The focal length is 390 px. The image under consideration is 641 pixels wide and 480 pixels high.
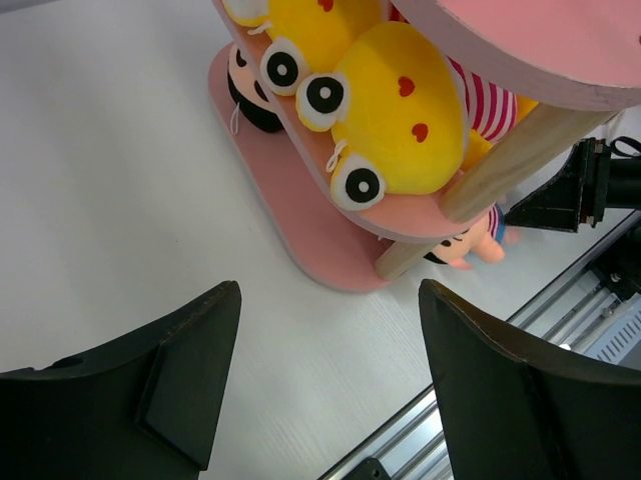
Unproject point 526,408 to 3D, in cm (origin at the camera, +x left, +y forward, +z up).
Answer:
(-3.5, 6.7, -2.9)

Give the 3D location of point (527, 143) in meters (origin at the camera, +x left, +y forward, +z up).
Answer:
(-0.116, 0.223, 0.056)

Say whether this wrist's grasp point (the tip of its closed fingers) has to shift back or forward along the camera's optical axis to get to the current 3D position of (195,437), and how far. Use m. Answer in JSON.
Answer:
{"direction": "back", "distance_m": 0.047}

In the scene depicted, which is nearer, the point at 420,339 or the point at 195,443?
the point at 195,443

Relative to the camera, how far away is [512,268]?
0.538 meters

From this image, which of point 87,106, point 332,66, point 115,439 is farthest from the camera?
point 87,106

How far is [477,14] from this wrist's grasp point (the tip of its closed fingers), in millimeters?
122

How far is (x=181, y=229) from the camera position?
0.460 m

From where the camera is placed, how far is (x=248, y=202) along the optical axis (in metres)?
0.490

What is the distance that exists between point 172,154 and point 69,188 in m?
0.122

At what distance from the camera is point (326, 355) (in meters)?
0.443

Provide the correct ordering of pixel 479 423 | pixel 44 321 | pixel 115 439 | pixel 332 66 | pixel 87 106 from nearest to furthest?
pixel 115 439
pixel 479 423
pixel 332 66
pixel 44 321
pixel 87 106

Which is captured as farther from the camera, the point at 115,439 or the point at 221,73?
the point at 221,73

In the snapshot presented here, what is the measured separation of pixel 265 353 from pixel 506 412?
381 mm

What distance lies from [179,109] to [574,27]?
0.471 meters

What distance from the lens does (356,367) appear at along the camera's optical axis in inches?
17.53

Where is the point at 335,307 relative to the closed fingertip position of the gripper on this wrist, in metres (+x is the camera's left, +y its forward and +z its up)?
(-0.010, 0.316, -0.060)

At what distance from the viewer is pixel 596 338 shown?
522 millimetres

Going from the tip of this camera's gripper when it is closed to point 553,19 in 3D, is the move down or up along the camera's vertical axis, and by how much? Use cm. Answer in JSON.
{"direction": "up", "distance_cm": 11.1}

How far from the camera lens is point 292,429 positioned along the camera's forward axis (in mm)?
409

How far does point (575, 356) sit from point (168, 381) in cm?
8.6

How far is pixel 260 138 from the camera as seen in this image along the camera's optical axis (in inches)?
19.61

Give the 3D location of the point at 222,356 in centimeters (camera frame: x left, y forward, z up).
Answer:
(3.4, 12.8, -3.8)

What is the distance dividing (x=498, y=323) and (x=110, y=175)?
484 millimetres

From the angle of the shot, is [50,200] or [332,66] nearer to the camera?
[332,66]

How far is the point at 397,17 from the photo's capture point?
0.285 m

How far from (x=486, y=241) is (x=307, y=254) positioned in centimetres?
21.0
